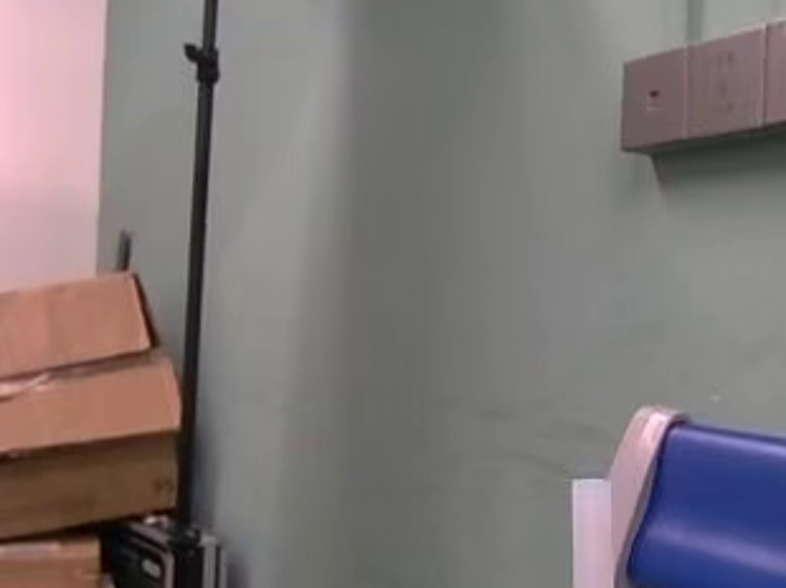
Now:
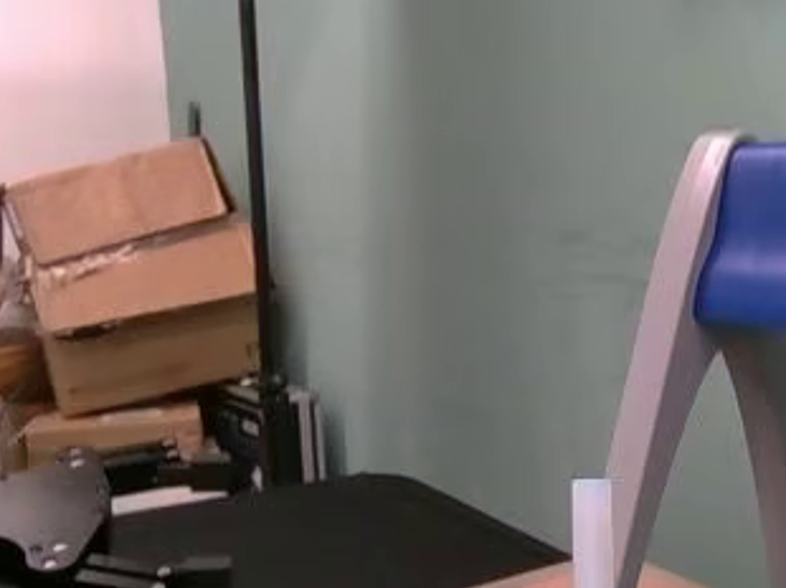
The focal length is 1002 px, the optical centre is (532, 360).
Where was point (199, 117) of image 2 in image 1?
[129, 246]
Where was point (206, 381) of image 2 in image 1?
[110, 517]
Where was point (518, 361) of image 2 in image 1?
[435, 529]
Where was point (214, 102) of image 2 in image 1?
[147, 238]
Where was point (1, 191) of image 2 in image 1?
out of view
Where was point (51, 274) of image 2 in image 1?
out of view
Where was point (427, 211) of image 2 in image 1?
[355, 372]
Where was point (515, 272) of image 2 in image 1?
[439, 442]
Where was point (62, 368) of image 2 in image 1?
out of view
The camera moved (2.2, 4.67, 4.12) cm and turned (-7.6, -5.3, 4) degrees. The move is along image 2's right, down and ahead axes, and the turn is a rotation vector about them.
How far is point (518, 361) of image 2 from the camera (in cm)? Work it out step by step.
Match in image 1: (435, 529)
Lens distortion: small
Without the rotation = (435, 529) rotated by (7.6, 5.3, -4) degrees = (536, 397)
Shift in y = 397 - 361 = 36 px
Pixels from centre = 397 - 360 = 37 px
Depth = (focal length * move down - pixels from centre * move ahead) / shift = (1002 * 4.67 - 37 * 4.12) / 36 = (4679.34 - 152.44) / 36 = 4526.9 / 36 = 125.7 cm
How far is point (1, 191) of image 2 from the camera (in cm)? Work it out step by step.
Match in image 1: out of view, so can't triangulate
Estimated depth: about 174.4 cm
